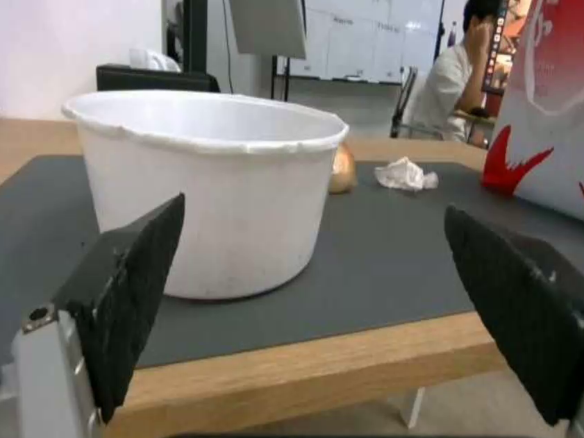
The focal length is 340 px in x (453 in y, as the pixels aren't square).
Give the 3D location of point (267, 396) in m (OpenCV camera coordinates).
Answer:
(-0.015, 0.079, 0.201)

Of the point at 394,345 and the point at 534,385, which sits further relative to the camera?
the point at 394,345

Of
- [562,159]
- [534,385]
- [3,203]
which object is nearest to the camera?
[534,385]

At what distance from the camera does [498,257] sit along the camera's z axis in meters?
0.098

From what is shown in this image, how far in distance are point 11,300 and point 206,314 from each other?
0.127 meters

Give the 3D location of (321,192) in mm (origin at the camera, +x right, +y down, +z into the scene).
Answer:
(22, -15, 255)

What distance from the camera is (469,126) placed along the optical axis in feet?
5.906

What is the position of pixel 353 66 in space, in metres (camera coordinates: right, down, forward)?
(0.548, -1.020, 2.983)

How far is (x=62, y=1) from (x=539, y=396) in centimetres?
82.6

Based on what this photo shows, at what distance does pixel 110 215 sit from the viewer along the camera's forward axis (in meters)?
0.229

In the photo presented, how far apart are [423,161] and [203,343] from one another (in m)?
0.604

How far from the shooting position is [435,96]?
2.032 meters

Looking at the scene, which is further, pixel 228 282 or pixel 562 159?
pixel 562 159

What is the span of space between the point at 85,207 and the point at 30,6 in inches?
19.44

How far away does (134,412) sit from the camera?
17.8 cm

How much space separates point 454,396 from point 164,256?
5.183 feet

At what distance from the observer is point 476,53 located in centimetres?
191.5

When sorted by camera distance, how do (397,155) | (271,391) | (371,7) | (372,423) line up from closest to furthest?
(271,391) < (397,155) < (372,423) < (371,7)

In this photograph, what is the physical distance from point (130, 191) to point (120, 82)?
470 mm

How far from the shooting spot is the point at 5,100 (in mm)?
645

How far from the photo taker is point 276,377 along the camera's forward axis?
20.2 centimetres

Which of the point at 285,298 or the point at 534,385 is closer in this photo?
the point at 534,385

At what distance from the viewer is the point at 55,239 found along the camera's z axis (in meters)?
0.286
